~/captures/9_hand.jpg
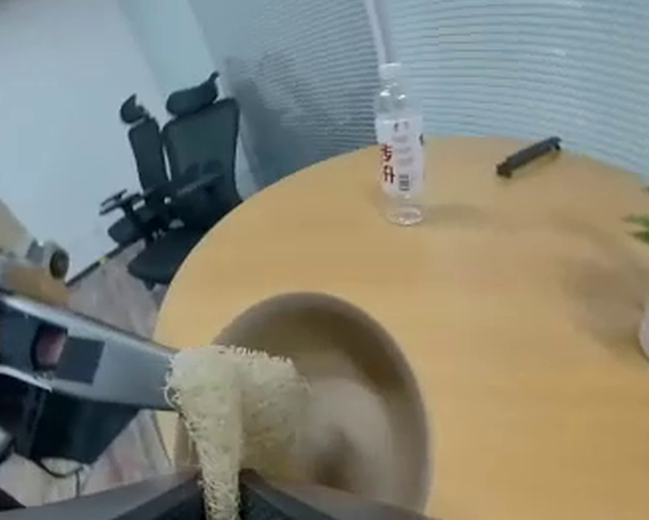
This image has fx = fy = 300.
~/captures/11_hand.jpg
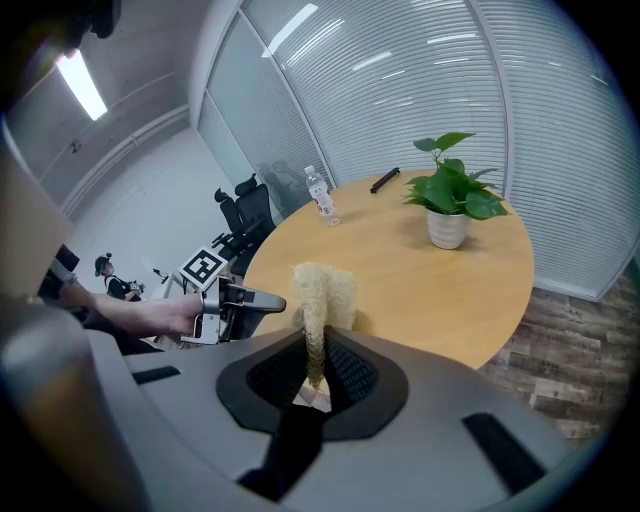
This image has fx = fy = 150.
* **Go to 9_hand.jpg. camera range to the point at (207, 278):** 47.9 cm
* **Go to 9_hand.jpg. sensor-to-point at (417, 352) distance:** 29.3 cm
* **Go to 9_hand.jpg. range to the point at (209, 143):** 139.2 cm
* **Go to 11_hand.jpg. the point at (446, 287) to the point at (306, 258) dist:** 38.1 cm
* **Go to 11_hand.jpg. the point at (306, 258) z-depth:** 48.6 cm
